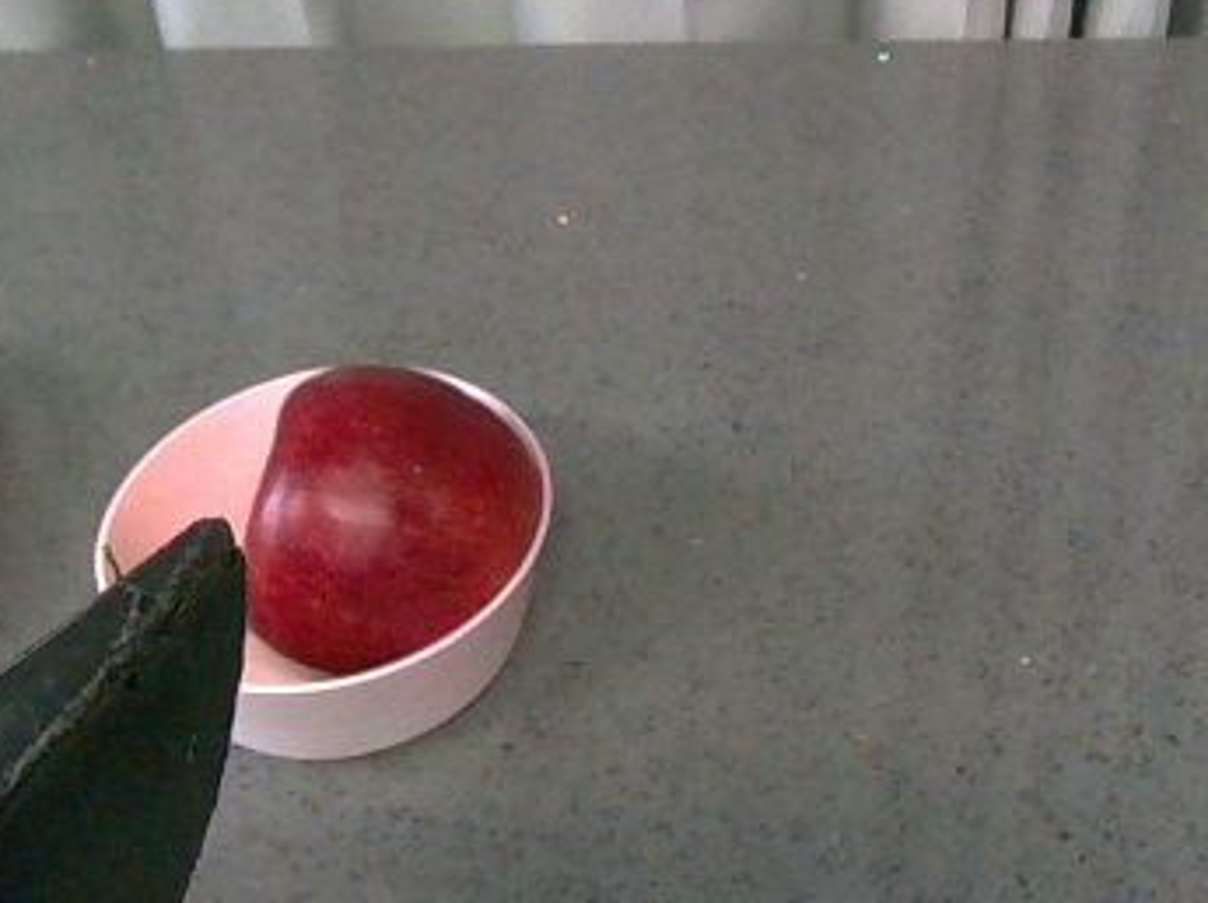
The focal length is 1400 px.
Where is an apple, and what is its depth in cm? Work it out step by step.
Position in the image: (397, 509)
Edge pixels: (261, 489), (519, 565)
Size in pixels = √((519 − 261)² + (565 − 489)²) = 269 px
Real size ≈ 6.8 cm
Depth = focal length × real size ÷ size in pixels = 1400 × 6.8 ÷ 269 = 35.4 cm
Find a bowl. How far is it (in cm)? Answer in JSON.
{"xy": [302, 712], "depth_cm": 34.4}
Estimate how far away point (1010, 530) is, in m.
0.43
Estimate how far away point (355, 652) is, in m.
0.36
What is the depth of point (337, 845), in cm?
34.1
